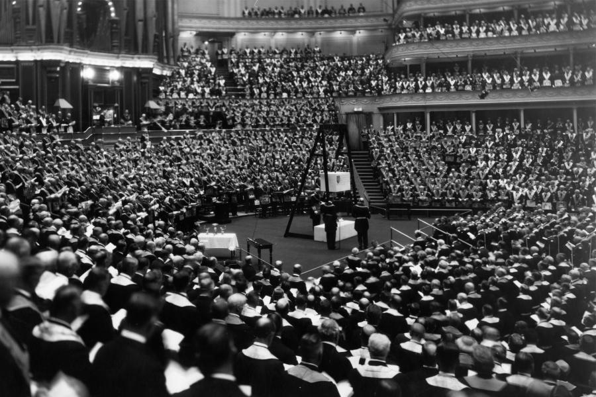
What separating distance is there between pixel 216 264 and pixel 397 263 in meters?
3.67

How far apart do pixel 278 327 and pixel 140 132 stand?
24818 mm

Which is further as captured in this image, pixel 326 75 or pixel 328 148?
pixel 326 75

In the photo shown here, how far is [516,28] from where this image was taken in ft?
116

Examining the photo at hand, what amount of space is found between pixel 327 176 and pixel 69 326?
15.7m

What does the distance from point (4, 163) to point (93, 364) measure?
1393 cm

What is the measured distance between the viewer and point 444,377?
453 centimetres

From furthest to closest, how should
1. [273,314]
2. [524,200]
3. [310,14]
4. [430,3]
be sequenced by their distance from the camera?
[310,14] → [430,3] → [524,200] → [273,314]

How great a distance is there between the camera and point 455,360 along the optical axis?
4.61 m

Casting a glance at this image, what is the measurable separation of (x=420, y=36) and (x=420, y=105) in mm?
5303

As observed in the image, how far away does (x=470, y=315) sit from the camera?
25.0ft

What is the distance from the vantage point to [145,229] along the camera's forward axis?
42.9 feet

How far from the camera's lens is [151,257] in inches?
320

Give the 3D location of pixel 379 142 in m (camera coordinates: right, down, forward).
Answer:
(4.92, -3.36, 30.91)

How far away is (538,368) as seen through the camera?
236 inches

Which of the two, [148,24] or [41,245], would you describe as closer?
[41,245]

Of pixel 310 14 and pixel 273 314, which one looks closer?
pixel 273 314

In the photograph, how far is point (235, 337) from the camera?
5566 mm

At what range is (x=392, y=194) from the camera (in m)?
25.7

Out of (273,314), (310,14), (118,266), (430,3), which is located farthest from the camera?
(310,14)

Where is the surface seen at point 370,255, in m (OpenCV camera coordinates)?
(1.53, 1.19, 10.83)

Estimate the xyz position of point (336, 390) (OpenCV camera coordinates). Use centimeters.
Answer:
(31, 158, 423)

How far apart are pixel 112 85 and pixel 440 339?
30.2m
